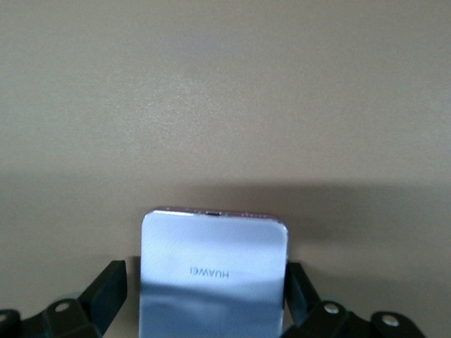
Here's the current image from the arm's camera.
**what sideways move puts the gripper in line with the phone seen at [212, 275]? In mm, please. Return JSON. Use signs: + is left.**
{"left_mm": -3}

